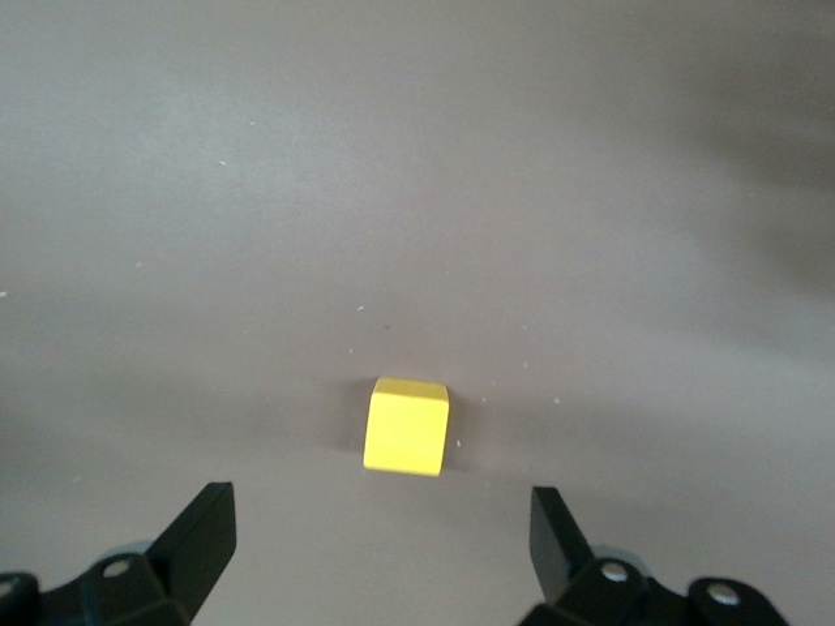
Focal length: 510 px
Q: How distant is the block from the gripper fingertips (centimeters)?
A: 15.5
